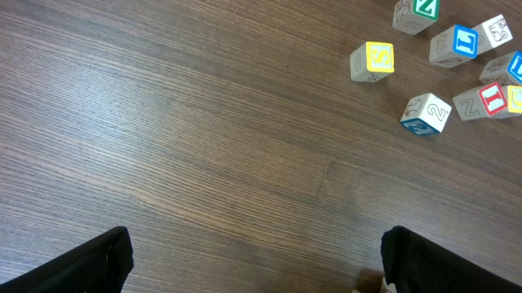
1. what's the in-plane offset to the blue-faced cube @ x=453, y=49 from the tool tip's line
Measure in cm. Count left and down as positive.
[-19.9, -4.4]
2. Should the TCP slide left or right to align with the cream cube @ x=426, y=112?
right
